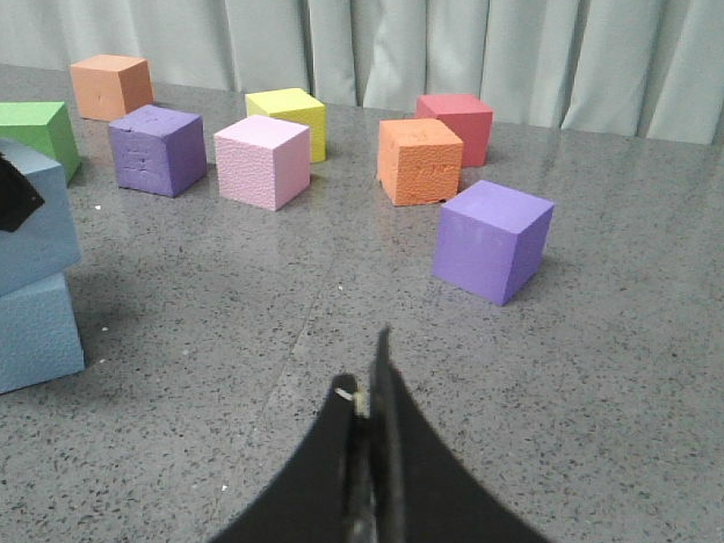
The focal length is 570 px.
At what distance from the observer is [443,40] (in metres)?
0.69

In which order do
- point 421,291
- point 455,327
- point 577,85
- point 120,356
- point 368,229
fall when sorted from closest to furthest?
1. point 120,356
2. point 455,327
3. point 421,291
4. point 368,229
5. point 577,85

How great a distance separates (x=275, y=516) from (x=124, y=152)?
0.50m

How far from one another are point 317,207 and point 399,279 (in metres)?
0.13

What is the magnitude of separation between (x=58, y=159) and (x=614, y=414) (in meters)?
0.48

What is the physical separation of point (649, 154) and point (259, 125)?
1.463 ft

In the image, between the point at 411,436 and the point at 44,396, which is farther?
the point at 44,396

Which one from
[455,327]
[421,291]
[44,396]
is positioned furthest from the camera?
[421,291]

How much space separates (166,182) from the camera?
1.671 ft

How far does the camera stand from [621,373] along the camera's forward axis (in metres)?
0.36

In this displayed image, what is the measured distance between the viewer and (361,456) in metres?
0.09

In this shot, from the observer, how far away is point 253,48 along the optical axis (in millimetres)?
738

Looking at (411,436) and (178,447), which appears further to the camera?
(178,447)

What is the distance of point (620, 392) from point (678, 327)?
89 mm

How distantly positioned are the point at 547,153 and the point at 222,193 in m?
0.37

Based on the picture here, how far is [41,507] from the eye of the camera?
0.27 metres

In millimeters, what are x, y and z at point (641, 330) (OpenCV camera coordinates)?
(189, 40, 393)

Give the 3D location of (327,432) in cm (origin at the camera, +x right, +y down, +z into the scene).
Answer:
(-0.5, 2.5, 8.9)

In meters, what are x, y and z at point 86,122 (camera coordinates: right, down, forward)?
(-0.319, -0.172, 0.660)

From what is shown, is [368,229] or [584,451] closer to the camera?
[584,451]

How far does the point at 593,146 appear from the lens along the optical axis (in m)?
0.67

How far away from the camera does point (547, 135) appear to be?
698mm

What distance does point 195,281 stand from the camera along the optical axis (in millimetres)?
415
